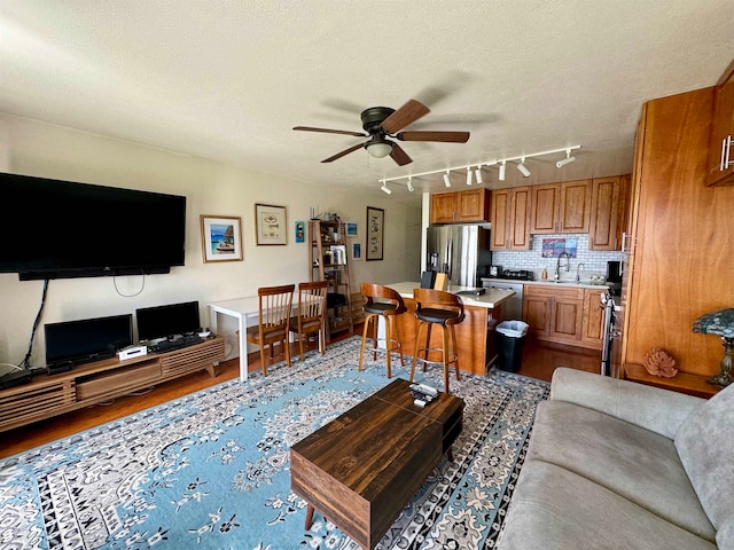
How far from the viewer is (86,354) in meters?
2.54

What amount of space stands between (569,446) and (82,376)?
3.37 meters

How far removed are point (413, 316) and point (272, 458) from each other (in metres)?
2.18

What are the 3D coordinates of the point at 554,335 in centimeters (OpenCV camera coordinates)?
(276, 89, 434)

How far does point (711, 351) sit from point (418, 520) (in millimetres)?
2079

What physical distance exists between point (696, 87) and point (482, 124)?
123 centimetres

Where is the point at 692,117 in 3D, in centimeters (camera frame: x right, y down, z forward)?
(203, -98, 184)

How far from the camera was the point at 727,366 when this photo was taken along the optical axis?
168cm

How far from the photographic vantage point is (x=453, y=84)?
1783 mm

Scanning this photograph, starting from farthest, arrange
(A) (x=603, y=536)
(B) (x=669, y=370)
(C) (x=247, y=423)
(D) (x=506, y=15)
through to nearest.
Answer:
(C) (x=247, y=423) → (B) (x=669, y=370) → (D) (x=506, y=15) → (A) (x=603, y=536)

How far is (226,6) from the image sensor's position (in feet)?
4.03

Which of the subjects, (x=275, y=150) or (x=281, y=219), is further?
(x=281, y=219)

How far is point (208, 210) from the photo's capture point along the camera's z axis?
134 inches

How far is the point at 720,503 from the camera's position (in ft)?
3.32

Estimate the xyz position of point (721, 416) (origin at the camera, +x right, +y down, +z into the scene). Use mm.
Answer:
(1430, 571, 1189)

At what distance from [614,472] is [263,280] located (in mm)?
3821

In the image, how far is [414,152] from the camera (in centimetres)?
306

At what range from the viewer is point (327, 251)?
15.3 feet

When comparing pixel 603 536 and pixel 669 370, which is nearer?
pixel 603 536

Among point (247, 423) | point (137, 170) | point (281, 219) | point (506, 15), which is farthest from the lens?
point (281, 219)

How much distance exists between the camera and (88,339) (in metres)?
2.55

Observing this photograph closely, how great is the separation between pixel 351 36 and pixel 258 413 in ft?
8.76

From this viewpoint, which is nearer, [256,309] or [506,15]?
[506,15]
